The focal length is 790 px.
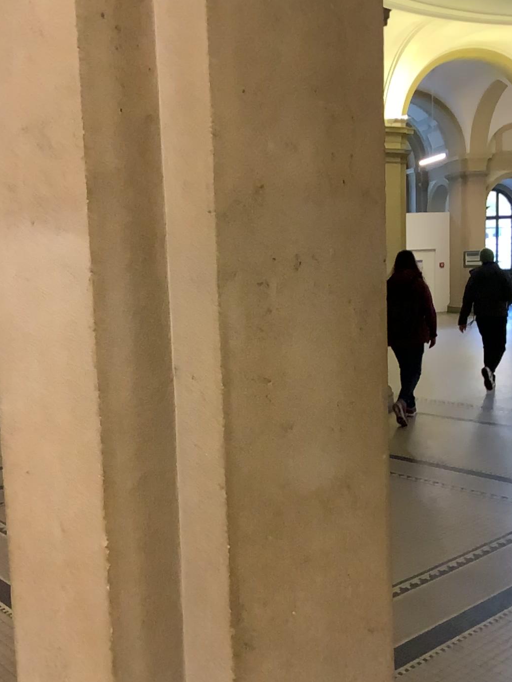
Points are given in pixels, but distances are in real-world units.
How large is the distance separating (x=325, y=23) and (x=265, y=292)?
0.63 metres

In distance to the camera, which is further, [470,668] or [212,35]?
[470,668]

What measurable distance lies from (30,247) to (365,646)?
1.28 metres

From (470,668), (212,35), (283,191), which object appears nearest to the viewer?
(212,35)

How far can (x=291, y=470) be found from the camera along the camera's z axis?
5.94ft

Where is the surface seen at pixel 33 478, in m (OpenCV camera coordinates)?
(-0.54, 0.33, 1.93)

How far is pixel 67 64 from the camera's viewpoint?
65.0 inches

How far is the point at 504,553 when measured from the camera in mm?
4229

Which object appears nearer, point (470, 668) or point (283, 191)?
point (283, 191)

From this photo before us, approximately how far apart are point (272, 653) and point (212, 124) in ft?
3.83

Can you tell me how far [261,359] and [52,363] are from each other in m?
0.47

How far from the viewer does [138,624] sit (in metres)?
1.77

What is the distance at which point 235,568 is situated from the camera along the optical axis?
5.64ft

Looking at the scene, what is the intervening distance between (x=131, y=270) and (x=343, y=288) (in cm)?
50

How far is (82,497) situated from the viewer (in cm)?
178

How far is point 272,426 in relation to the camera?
1.77m

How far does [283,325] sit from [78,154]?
0.57m

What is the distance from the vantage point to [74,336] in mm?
1730

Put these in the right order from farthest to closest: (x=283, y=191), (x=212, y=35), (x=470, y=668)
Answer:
(x=470, y=668), (x=283, y=191), (x=212, y=35)

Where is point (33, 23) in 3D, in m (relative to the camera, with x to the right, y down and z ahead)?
(-0.48, -0.68, 1.72)

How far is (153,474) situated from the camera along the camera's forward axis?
1.81 m

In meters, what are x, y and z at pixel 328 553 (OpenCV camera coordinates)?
(0.17, 0.51, 1.89)

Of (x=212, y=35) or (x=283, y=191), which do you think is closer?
(x=212, y=35)
